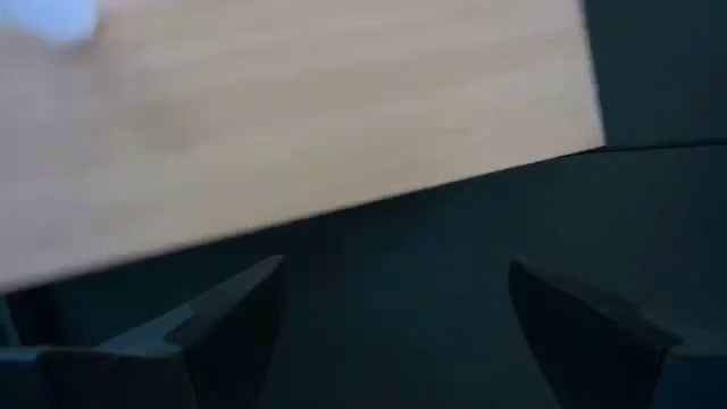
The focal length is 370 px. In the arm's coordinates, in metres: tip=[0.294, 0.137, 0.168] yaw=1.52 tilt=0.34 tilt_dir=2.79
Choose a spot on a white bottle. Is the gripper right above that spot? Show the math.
White bottle: pixel (59, 21)
Going straight down, the gripper lands at: (358, 226)
Offset right in the image ≈ -0.162 m
Offset up in the image ≈ 0.115 m
Image right, in the arm's axes = (cos(yaw), sin(yaw)) = (cos(1.52), sin(1.52)) = (0.051, 0.999)
Image up, in the arm's axes = (-sin(yaw), cos(yaw)) = (-0.999, 0.051)
Move = offset right * image right + offset up * image up = -0.162 * (0.051, 0.999) + 0.115 * (-0.999, 0.051) = (-0.123, -0.156) m
New position = tip + move = (0.294, 0.137) + (-0.123, -0.156) = (0.171, -0.019) m
Distance to move = sqrt((-0.123)^2 + (-0.156)^2) = 0.199 m
Lined up (within 0.02 m)? 0.199 >= 0.02, so no
